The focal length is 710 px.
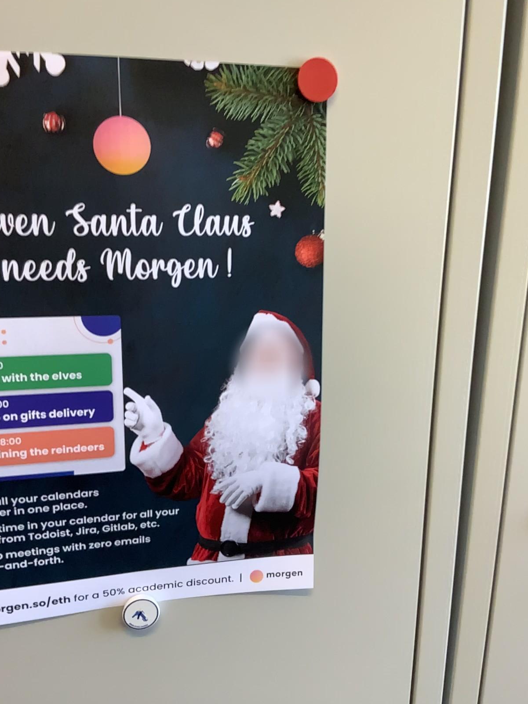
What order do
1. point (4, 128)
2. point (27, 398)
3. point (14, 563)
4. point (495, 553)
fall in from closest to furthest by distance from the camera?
point (4, 128) → point (27, 398) → point (14, 563) → point (495, 553)

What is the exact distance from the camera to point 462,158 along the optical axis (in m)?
0.54

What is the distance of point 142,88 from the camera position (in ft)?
1.57

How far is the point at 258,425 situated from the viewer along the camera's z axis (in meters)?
0.56

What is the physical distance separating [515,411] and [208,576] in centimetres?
30

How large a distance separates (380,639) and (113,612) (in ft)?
0.81

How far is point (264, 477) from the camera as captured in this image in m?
0.57

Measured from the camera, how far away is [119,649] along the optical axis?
60 centimetres

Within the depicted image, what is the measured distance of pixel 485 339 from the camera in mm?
597

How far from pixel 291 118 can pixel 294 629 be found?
43cm

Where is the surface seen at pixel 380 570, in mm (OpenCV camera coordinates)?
(104, 195, 638)

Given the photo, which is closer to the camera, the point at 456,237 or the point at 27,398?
the point at 27,398

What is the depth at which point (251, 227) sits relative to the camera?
521mm

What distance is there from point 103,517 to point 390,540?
0.25 metres

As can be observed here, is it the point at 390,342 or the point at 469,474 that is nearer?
the point at 390,342

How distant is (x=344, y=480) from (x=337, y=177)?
253 millimetres

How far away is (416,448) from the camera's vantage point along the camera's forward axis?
2.00 ft

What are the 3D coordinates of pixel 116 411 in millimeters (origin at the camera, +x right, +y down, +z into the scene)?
(-109, 44, 527)

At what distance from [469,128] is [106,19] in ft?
0.91

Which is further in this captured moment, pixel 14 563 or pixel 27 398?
pixel 14 563

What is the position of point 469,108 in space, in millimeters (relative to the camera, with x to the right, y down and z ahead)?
(157, -187, 534)

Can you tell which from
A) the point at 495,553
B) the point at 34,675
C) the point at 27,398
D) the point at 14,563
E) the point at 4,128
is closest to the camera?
the point at 4,128

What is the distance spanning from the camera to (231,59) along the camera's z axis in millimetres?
486
